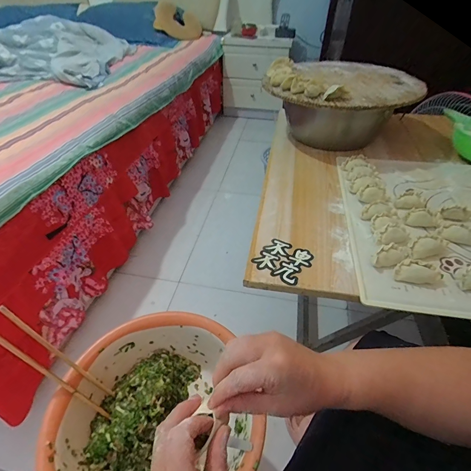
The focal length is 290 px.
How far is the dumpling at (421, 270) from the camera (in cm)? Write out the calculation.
Edge pixels: (394, 268), (442, 277)
Actual span ≈ 6.7 cm
Span in pixels = √((442 − 394)² + (277 − 268)²) = 49 px
Depth = focal length × actual span ÷ span in pixels = 290 × 6.7 ÷ 49 = 39.7 cm
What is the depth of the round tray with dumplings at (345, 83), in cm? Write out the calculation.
Edge pixels: (262, 79), (427, 90)
Actual span ≈ 37.4 cm
Span in pixels = √((427 − 262)² + (90 − 79)²) = 165 px
Depth = focal length × actual span ÷ span in pixels = 290 × 37.4 ÷ 165 = 65.7 cm
